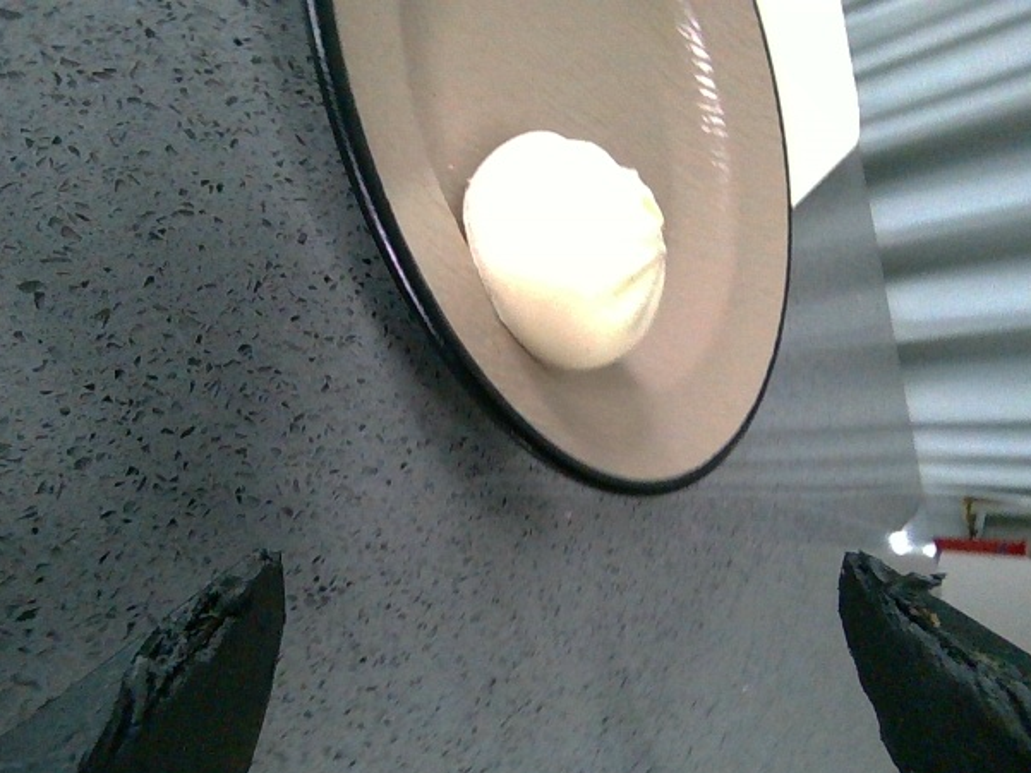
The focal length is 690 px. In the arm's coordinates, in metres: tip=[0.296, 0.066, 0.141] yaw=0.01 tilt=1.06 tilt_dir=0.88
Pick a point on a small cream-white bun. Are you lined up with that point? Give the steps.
Small cream-white bun: pixel (563, 223)
Going straight down, the gripper lands at: (252, 564)
Gap right in the picture ≈ 0.030 m
Gap up in the picture ≈ 0.073 m
Picture right, in the arm's axes = (cos(yaw), sin(yaw)) = (cos(0.01), sin(0.01)) = (1.000, 0.010)
Picture up, in the arm's axes = (-sin(yaw), cos(yaw)) = (-0.010, 1.000)
Move = gap right · picture right + gap up · picture up = 0.030 · (1.000, 0.010) + 0.073 · (-0.010, 1.000) = (0.029, 0.073) m
Goal = tip + move = (0.296, 0.066) + (0.029, 0.073) = (0.325, 0.139) m
Length of the move = √(0.029² + 0.073²) = 0.079 m
Lined up (within 0.02 m)? 0.079 ≥ 0.02, so no
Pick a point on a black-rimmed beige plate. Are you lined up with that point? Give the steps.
Black-rimmed beige plate: pixel (429, 81)
Going straight down, the gripper lands at: (252, 564)
Gap right in the picture ≈ 0.024 m
Gap up in the picture ≈ 0.126 m
Picture right, in the arm's axes = (cos(yaw), sin(yaw)) = (cos(0.01), sin(0.01)) = (1.000, 0.010)
Picture up, in the arm's axes = (-sin(yaw), cos(yaw)) = (-0.010, 1.000)
Move = gap right · picture right + gap up · picture up = 0.024 · (1.000, 0.010) + 0.126 · (-0.010, 1.000) = (0.023, 0.126) m
Goal = tip + move = (0.296, 0.066) + (0.023, 0.126) = (0.319, 0.192) m
Length of the move = √(0.023² + 0.126²) = 0.128 m
Lined up (within 0.02 m)? 0.128 ≥ 0.02, so no
